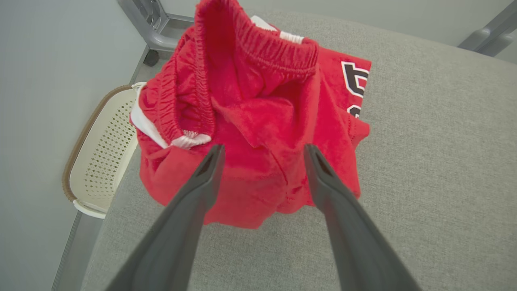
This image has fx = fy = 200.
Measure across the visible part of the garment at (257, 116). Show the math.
Real size ≈ 19.0 cm
Opposite edges: (135, 101), (369, 130)
Apparent size = √((369 - 135)² + (130 - 101)²) = 236 px
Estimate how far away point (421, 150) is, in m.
0.211
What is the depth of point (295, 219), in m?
0.193
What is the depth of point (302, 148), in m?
0.116
